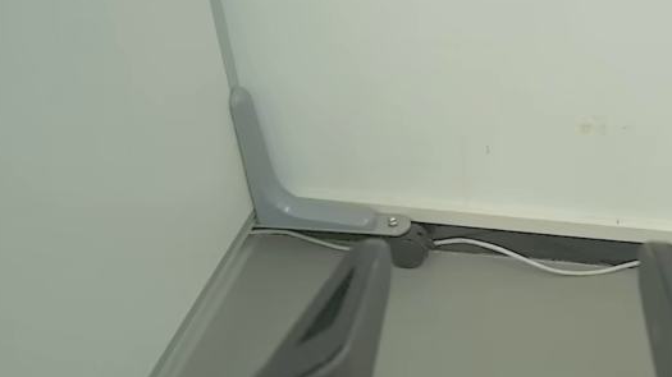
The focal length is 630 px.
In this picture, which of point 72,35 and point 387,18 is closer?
point 72,35

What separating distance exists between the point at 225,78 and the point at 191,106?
7.1 centimetres

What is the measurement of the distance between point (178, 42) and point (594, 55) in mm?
381

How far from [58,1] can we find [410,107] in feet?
1.103

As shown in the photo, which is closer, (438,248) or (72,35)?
(72,35)

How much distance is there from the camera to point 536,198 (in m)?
0.693

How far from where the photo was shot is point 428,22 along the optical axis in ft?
2.017

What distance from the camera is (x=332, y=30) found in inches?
25.43

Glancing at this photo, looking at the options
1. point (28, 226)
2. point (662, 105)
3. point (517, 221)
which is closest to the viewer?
point (28, 226)

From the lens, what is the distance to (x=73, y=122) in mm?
468

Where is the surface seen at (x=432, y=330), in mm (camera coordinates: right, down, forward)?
(100, 150, 651)

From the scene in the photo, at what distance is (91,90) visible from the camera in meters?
0.484

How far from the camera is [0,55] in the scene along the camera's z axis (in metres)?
0.407

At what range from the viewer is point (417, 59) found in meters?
0.639

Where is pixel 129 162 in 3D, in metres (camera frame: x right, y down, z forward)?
(-0.152, -0.018, 0.528)

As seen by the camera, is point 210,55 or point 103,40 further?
point 210,55

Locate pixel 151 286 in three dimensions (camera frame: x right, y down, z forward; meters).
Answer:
(-0.149, 0.083, 0.563)

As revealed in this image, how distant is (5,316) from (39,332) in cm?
3.1

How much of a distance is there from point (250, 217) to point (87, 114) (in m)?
0.282

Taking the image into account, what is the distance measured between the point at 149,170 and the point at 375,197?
0.903ft

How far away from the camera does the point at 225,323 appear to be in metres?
0.694

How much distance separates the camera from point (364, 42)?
0.645 metres

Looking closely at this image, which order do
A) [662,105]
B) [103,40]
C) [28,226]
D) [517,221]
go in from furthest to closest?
[517,221] > [662,105] > [103,40] > [28,226]
